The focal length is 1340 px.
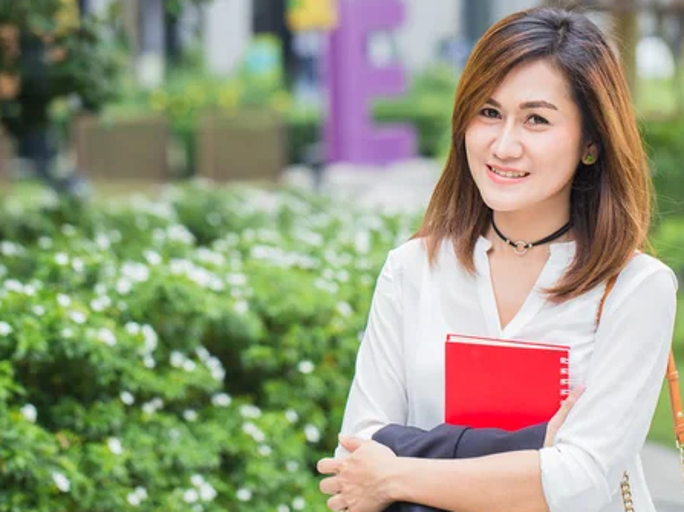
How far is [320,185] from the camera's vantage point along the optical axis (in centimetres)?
1431

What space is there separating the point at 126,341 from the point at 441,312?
6.56ft

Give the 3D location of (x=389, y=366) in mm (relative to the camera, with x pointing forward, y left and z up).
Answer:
(2437, -86, -200)

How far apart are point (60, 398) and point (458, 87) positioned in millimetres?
2252

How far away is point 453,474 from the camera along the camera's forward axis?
2.24m

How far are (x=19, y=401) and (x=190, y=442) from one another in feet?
1.85

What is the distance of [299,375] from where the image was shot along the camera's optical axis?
4810 mm

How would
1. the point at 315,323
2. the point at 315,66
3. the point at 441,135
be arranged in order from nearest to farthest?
the point at 315,323, the point at 441,135, the point at 315,66

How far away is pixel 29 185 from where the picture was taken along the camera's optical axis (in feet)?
51.7

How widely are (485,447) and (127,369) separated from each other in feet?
6.95

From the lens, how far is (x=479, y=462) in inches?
88.1

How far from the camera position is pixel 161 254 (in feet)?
18.3

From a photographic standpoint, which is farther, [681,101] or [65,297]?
[681,101]

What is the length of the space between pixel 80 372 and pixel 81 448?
24cm

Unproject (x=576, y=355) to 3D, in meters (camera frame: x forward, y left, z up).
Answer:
(2.33, -0.41, -0.17)

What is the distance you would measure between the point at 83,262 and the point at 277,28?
77.6ft

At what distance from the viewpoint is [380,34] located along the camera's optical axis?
16.2 meters

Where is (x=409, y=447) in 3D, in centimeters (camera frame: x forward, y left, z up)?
(232, -12, -33)

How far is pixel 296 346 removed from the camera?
479 cm

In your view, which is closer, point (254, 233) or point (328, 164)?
point (254, 233)

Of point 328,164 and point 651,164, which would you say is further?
point 328,164

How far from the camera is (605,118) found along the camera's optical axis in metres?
2.36

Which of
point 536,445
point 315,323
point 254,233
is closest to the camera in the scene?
point 536,445
